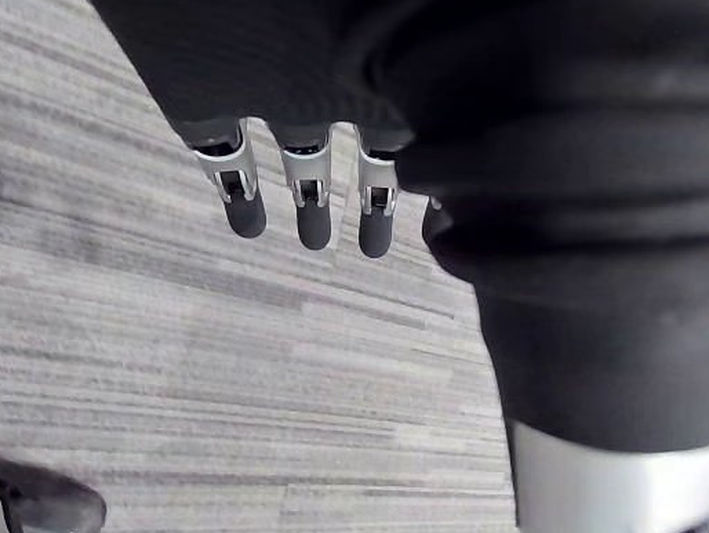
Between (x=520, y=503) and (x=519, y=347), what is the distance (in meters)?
0.034

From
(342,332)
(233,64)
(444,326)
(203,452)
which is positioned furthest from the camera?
(444,326)

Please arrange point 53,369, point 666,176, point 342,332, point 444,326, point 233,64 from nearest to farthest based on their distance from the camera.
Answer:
point 666,176
point 233,64
point 53,369
point 342,332
point 444,326

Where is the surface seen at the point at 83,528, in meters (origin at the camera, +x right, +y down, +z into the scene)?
(-0.313, 0.302, 0.472)

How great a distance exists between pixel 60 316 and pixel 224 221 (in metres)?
0.221

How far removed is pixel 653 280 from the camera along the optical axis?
0.179 ft

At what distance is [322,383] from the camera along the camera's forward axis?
65.1 cm

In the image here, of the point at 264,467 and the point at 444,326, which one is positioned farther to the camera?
the point at 444,326

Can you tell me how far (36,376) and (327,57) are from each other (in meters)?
0.560

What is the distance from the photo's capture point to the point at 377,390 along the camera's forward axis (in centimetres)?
70.5

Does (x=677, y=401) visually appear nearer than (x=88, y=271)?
Yes

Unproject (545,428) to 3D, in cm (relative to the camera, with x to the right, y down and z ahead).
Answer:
(3.4, 2.9, 7.3)

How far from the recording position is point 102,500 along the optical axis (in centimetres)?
49.6

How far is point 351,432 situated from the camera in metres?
0.678

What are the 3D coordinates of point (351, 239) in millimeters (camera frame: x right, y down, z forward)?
(-6, -43, 679)

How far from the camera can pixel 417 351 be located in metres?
0.749

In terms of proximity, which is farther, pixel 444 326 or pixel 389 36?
pixel 444 326

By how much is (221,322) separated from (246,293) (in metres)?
0.052

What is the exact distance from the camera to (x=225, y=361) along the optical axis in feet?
1.890

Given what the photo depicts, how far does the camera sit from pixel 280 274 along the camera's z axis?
2.027 ft

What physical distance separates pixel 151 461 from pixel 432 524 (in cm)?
52.8

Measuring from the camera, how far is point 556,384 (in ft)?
0.224

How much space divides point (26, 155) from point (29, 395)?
0.882 feet
